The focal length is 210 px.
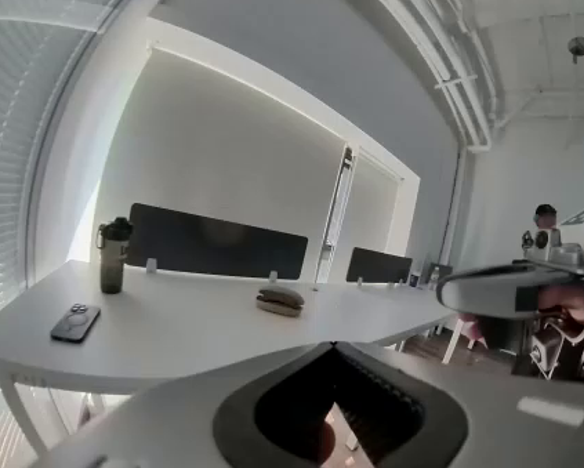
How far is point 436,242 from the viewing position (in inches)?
88.66

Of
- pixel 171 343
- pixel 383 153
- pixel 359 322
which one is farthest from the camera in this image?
pixel 383 153

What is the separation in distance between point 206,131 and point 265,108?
0.37m

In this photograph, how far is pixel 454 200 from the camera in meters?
2.47

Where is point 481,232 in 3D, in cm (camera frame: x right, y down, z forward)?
(271.6, -4.8, 224.7)

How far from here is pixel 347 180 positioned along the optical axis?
1.54 m

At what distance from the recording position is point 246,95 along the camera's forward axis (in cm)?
105.1

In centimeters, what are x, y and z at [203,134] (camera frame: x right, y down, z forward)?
(-44.4, -48.1, 97.0)

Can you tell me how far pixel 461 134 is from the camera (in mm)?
2495

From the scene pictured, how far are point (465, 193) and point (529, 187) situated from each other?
3.254 ft

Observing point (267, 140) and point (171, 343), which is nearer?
point (171, 343)

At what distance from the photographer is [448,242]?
93.89 inches

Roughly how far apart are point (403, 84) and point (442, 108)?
111.2 cm

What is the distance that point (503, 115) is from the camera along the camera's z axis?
6.724 ft

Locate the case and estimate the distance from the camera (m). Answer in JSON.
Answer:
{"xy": [278, 301], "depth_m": 0.713}

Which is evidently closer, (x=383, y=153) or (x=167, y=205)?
(x=167, y=205)

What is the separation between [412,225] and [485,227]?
1663 millimetres

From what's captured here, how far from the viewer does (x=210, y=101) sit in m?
0.96
